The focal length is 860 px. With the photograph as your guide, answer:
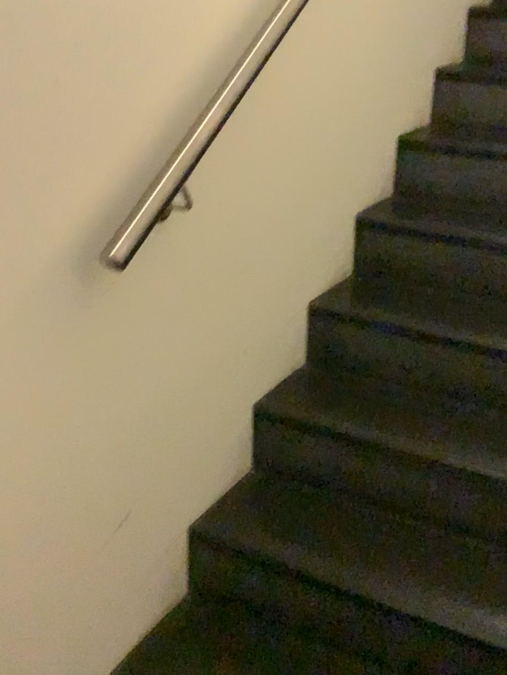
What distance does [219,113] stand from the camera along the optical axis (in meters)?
1.54

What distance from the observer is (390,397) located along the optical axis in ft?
6.59

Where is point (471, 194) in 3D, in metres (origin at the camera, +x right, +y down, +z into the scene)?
(0.59, -0.39, 2.29)

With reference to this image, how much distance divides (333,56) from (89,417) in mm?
1011

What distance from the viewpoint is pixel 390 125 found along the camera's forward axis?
2.32 meters

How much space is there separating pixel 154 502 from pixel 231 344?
36cm

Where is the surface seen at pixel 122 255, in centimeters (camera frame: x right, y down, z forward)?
(-20, -13, 135)

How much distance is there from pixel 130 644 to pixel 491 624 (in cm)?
70

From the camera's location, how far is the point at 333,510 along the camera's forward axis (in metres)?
1.86

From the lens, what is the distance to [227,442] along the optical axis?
74.8 inches

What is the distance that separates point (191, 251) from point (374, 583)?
2.39 feet

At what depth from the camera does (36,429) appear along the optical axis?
4.37 ft

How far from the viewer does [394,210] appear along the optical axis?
92.1 inches

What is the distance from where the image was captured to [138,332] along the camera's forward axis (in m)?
1.50

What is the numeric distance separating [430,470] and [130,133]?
0.97 metres

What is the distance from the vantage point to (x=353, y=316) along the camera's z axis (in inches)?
83.2

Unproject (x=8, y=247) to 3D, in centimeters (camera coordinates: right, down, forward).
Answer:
(-33, -12, 120)
